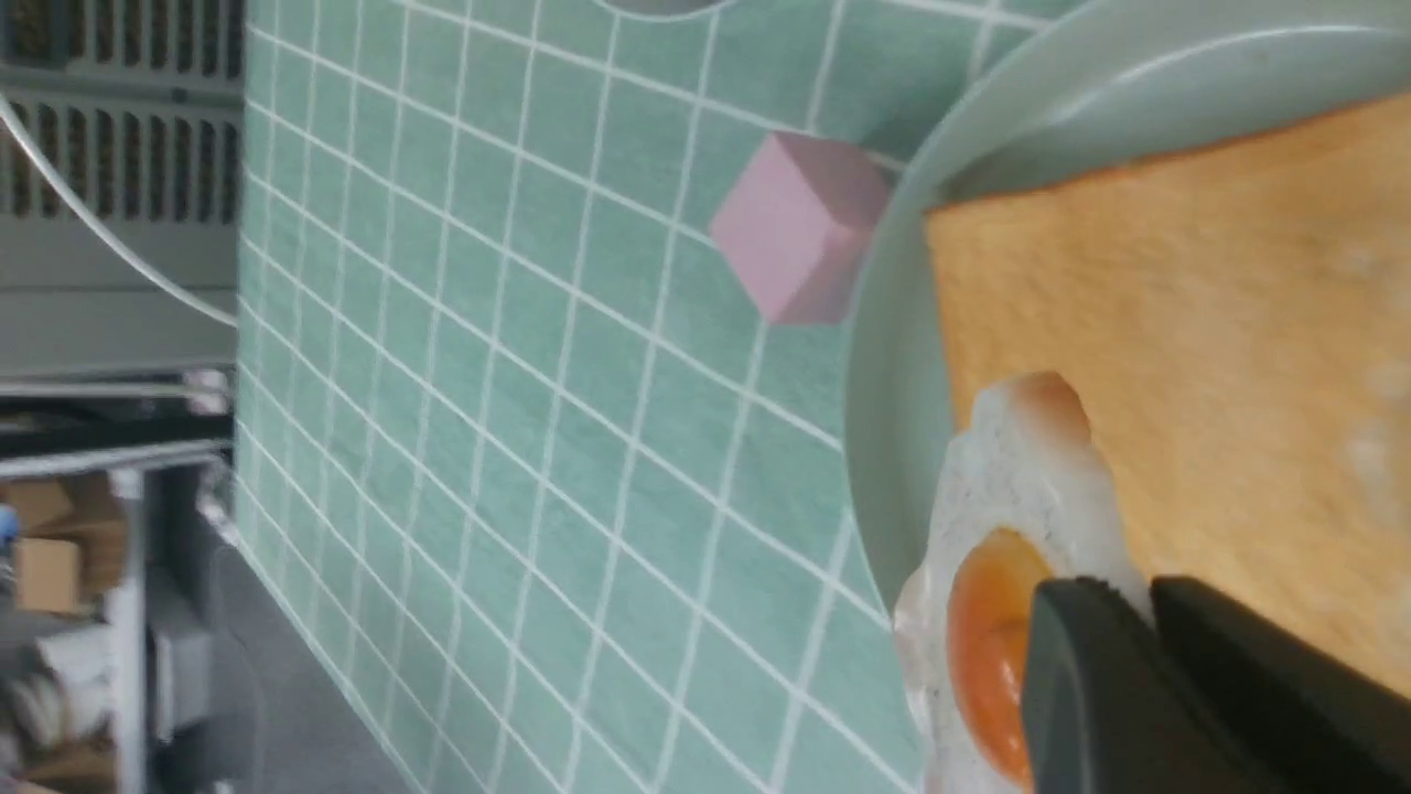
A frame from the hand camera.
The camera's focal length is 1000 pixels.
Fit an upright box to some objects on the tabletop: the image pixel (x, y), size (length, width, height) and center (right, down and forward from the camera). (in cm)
pink cube: [796, 227]; [3.7, 3.4, 4.3]; [3.4, -4.3, 26.3] cm

